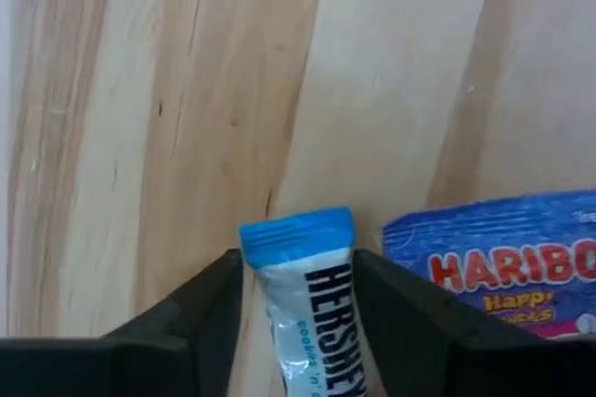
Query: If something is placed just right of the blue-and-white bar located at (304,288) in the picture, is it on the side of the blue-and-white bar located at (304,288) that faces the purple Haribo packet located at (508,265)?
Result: yes
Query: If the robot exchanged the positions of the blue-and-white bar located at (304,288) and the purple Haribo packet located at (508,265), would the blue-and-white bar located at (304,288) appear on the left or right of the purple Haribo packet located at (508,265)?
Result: right
